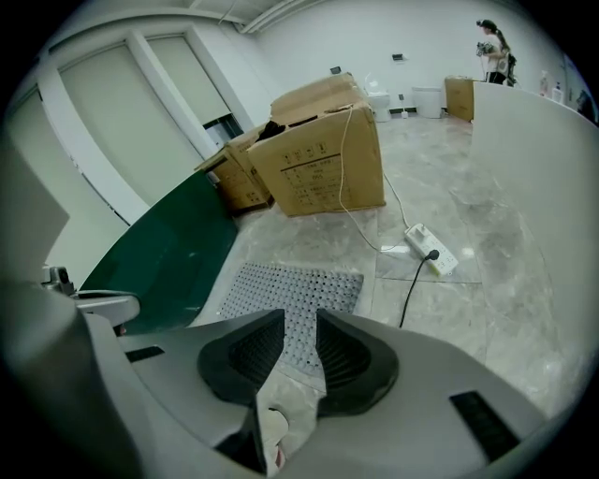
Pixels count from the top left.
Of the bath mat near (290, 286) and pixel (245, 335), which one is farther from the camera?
bath mat near (290, 286)

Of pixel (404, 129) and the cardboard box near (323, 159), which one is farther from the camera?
pixel (404, 129)

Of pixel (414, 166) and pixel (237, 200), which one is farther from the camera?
pixel (237, 200)

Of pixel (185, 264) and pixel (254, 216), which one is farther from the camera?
pixel (254, 216)

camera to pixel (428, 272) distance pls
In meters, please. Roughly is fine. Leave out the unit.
0.38

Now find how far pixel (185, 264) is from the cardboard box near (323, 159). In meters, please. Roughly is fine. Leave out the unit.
0.83

